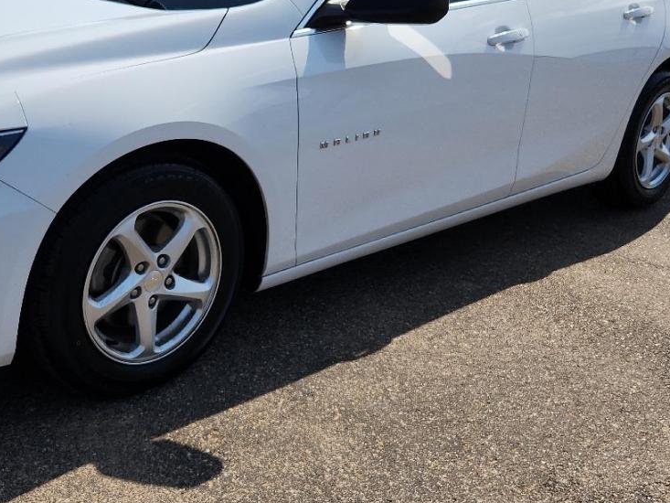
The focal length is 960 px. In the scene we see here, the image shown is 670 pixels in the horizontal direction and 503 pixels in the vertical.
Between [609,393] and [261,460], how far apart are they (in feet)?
4.13

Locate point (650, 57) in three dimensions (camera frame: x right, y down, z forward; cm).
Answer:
(148, -93, 470)

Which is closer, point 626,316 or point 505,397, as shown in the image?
point 505,397

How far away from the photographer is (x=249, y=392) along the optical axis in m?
3.12

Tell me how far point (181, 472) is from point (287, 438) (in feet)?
1.18

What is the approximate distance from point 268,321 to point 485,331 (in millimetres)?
814

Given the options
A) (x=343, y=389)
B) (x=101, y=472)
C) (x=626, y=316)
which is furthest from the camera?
(x=626, y=316)

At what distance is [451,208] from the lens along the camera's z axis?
387 cm

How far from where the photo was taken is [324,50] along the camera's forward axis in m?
3.13

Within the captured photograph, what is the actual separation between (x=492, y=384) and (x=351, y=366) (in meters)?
0.47

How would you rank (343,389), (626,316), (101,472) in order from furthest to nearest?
1. (626,316)
2. (343,389)
3. (101,472)

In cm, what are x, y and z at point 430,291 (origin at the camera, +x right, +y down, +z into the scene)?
(38, 16, 404)

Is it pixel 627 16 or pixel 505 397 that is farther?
pixel 627 16

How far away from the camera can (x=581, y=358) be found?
3597 mm

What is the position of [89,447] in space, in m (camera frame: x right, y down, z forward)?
(-0.70, 0.56, 2.73)

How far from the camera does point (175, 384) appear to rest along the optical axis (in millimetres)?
3121

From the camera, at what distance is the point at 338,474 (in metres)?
2.74

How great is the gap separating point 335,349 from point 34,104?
1469mm

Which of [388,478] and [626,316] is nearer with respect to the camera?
[388,478]

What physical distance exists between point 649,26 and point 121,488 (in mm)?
3378

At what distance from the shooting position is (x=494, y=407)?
10.5 feet

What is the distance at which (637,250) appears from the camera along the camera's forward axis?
15.6 ft

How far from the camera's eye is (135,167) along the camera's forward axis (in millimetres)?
2698
